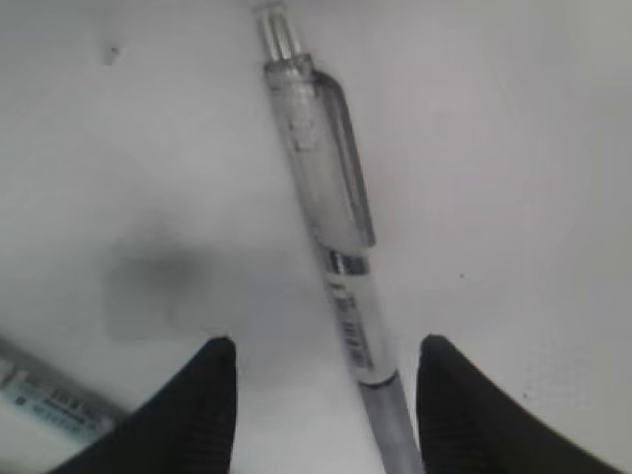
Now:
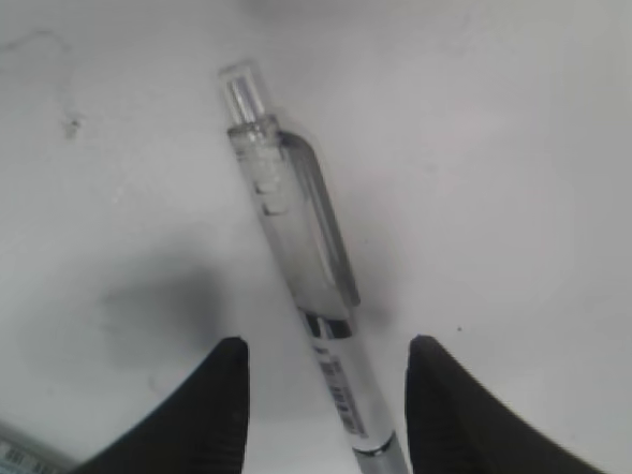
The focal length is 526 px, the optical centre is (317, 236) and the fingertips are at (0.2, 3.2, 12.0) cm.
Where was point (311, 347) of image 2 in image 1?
[324, 285]
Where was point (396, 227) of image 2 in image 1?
[411, 174]
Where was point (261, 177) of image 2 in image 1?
[294, 113]
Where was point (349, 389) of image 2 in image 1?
[361, 325]
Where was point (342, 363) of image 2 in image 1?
[357, 299]
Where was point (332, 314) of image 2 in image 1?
[350, 252]
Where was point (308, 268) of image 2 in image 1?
[330, 206]
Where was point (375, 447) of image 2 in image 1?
[378, 381]
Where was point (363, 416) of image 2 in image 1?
[372, 351]
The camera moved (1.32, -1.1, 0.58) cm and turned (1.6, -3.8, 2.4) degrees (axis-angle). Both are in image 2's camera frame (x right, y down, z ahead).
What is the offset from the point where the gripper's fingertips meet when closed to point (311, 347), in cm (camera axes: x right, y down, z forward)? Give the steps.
In image 1: (324, 285)
Lens distortion: small
Corrected for the turn = (324, 285) rotated by (-1.6, 3.8, -2.4) degrees = (361, 299)
Shift in x = 361 - 311 = 50 px
Pixels from centre = 361 - 317 = 44 px
Depth = (focal length × move right - pixels from centre × move ahead) / shift = (526 × 1.32 - 44 × 0.58) / 50 = (694.32 - 25.52) / 50 = 668.8 / 50 = 13.4 cm
Right of the camera = (x - centre x) × depth / focal length = (311 - 317) × 13.4 / 526 = -0.2 cm
Down from the camera = (y - centre y) × depth / focal length = (347 - 236) × 13.4 / 526 = 2.8 cm
From the fingertips = (right, down, depth) - fingertips = (-0.2, 2.8, 13.4) - (0.2, 3.2, 12.0) = (-0.4, -0.4, 1.4) cm
Between the fingers? maybe
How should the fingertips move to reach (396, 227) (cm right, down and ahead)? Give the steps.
In image 1: (411, 174)
Lens distortion: small
Corrected for the turn = (411, 174) rotated by (-1.6, 3.8, -2.4) degrees = (445, 183)
Shift in x = 445 - 396 = 49 px
Pixels from centre = 445 - 317 = 128 px
Depth = (focal length × move right - pixels from centre × move ahead) / shift = (526 × 1.32 - 128 × 0.58) / 49 = (694.32 - 74.24) / 49 = 620.08 / 49 = 12.7 cm
Right of the camera = (x - centre x) × depth / focal length = (396 - 317) × 12.7 / 526 = 1.9 cm
Down from the camera = (y - centre y) × depth / focal length = (227 - 236) × 12.7 / 526 = -0.2 cm
From the fingertips = (right, down, depth) - fingertips = (1.9, -0.2, 12.7) - (0.2, 3.2, 12.0) = (1.7, -3.4, 0.7) cm
Between the fingers? no
